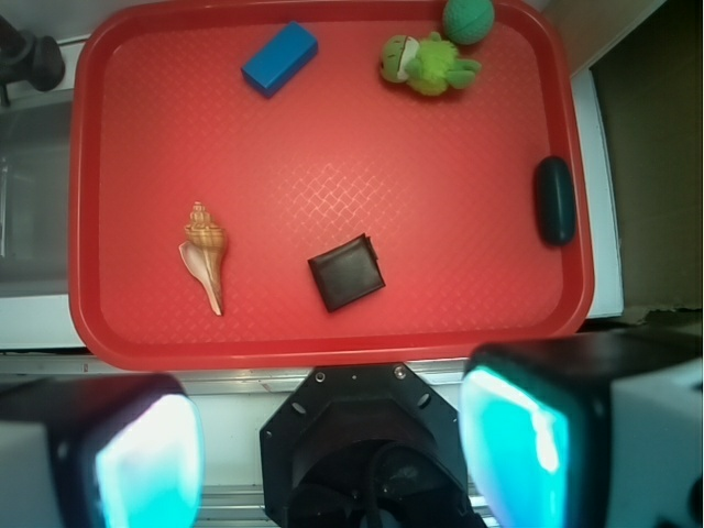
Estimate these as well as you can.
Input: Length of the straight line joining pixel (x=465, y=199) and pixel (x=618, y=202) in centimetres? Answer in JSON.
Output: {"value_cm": 14.2}
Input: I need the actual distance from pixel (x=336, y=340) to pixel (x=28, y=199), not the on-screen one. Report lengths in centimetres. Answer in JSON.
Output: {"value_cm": 28.0}
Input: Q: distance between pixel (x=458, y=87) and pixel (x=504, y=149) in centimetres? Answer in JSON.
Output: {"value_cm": 6.4}
